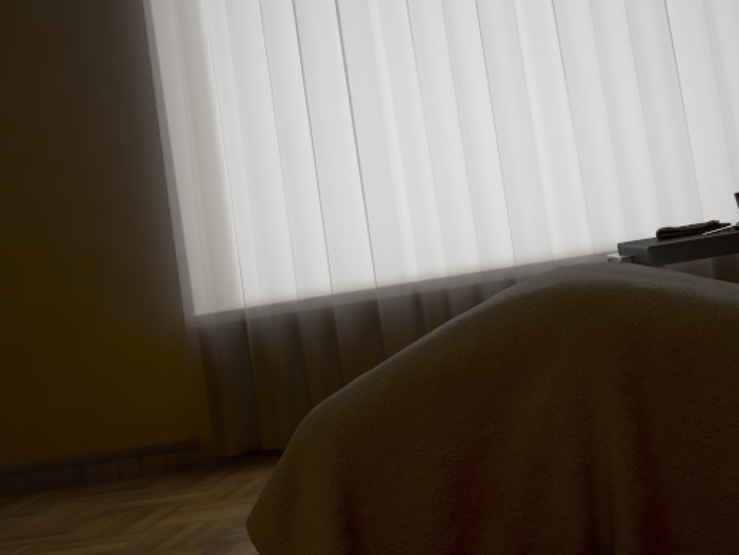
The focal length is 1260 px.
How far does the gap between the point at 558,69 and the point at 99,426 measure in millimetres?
1852

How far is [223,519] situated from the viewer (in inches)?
128

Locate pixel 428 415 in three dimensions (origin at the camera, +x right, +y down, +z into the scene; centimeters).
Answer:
(9, 21, 197)

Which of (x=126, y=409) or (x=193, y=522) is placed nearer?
(x=193, y=522)

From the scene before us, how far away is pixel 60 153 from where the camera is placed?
13.7 feet

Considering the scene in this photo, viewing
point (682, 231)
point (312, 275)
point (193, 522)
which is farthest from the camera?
point (312, 275)

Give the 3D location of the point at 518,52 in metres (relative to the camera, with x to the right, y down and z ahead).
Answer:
(0.45, -0.67, 3.73)

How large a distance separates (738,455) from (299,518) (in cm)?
68

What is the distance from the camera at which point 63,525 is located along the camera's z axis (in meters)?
3.56

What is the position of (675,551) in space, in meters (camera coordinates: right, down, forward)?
(0.45, 0.40, 1.88)

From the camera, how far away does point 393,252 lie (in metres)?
3.84

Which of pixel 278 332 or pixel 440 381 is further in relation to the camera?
pixel 278 332

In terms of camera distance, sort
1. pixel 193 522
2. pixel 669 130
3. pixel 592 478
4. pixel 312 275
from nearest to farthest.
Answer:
pixel 592 478
pixel 193 522
pixel 669 130
pixel 312 275

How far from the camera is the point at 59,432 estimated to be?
4.22m

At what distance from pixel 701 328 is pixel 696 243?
0.76 metres

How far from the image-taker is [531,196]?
374cm

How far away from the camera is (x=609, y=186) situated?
12.2ft

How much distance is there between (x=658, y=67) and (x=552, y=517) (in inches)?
81.5

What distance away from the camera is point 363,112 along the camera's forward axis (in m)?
3.83

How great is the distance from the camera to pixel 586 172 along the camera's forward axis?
3.70 m

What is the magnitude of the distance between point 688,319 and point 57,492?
2.75 metres

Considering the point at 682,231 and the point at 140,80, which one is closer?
the point at 682,231

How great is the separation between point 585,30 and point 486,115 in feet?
1.28
